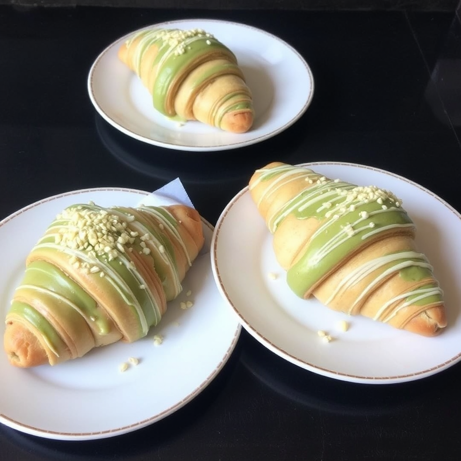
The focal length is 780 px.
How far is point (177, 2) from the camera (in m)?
0.849
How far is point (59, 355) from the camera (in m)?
0.494
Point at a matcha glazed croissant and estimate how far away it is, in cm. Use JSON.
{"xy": [349, 248], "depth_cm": 51.1}
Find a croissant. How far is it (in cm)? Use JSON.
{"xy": [99, 279], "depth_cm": 49.3}
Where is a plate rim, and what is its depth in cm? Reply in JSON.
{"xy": [206, 146], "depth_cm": 64.5}
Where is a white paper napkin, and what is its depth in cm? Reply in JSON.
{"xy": [168, 195], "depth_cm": 60.0}
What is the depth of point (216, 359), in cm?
50.8
